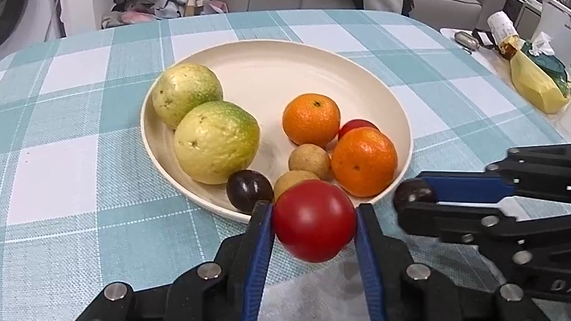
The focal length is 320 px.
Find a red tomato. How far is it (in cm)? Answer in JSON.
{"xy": [315, 216], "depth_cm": 10.6}
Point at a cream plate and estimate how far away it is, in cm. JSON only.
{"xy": [260, 75], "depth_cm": 28.0}
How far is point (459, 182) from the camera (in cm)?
16.6
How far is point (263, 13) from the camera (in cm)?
41.1
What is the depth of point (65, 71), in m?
0.249
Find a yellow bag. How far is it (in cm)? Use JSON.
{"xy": [533, 84], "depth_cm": 53.2}
